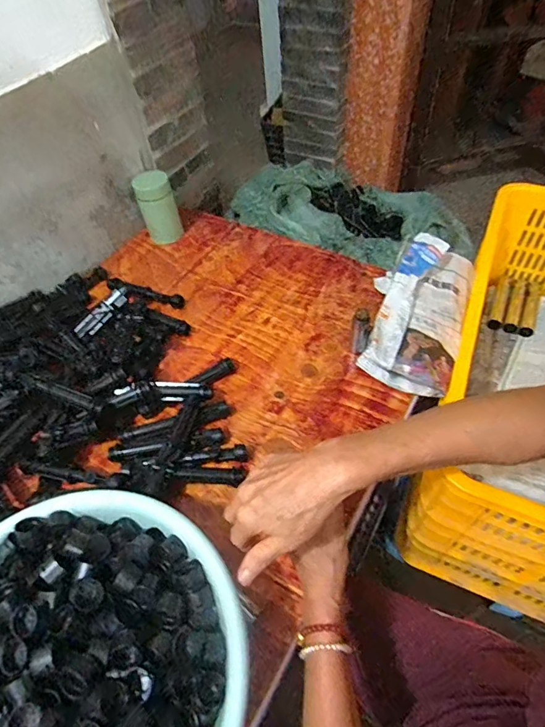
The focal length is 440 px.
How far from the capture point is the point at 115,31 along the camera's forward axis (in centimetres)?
74.0

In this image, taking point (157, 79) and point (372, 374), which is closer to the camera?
point (372, 374)

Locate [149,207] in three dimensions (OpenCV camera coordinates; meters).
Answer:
(-0.220, -0.278, 0.788)

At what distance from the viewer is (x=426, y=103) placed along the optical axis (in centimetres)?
204.7

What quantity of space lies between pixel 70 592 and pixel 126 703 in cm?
10.2

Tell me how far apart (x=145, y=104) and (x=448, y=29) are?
1.635 m

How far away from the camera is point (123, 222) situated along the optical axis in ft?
2.759

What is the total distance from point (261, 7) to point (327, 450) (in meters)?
2.707

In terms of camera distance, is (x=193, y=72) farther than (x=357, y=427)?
Yes

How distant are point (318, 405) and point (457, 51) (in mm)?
1985

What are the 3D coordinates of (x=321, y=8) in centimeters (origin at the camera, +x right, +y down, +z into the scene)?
(15.5, -111.6, 139.2)

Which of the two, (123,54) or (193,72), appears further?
(193,72)

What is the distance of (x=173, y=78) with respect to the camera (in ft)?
2.911

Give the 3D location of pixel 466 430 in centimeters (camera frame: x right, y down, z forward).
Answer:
(15.8, 5.4, 35.8)

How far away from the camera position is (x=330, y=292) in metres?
0.741

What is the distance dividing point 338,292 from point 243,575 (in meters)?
0.496

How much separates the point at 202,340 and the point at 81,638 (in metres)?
0.422

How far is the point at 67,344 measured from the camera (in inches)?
25.63

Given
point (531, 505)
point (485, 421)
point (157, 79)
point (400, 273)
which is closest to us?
point (485, 421)

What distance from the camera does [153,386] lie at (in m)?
0.599

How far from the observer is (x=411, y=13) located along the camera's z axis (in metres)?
1.366

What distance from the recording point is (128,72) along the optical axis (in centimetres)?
79.7

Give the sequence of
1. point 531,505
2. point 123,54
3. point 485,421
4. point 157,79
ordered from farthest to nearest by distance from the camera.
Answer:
point 157,79
point 123,54
point 531,505
point 485,421
